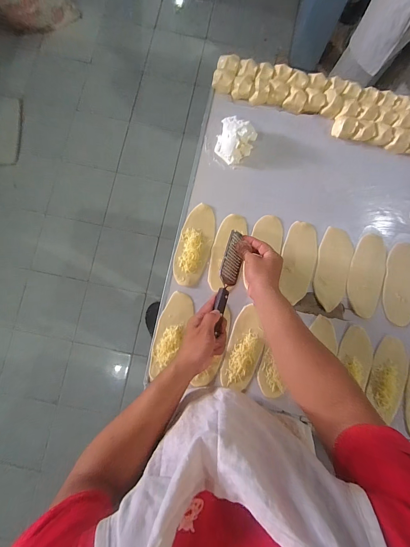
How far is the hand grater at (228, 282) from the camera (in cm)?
52.6
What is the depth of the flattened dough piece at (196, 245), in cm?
60.0
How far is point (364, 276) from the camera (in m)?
0.592
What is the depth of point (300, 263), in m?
0.593
